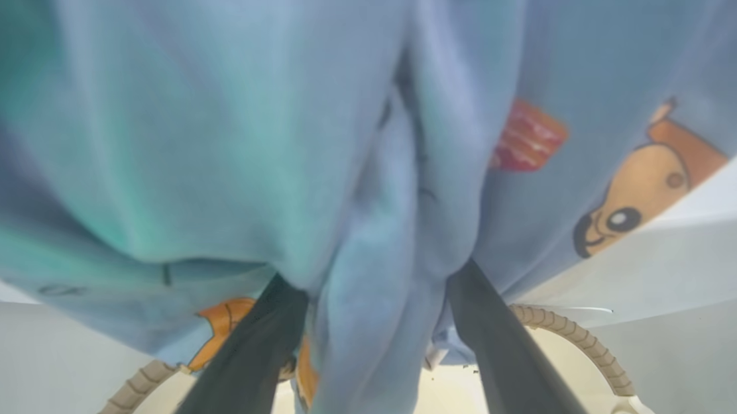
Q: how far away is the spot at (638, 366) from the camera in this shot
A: Approximately 0.339 m.
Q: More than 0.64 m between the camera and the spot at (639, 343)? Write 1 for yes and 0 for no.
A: 0
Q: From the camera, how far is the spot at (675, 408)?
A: Maybe 0.326 m.
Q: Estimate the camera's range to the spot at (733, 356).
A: That's 0.371 m.
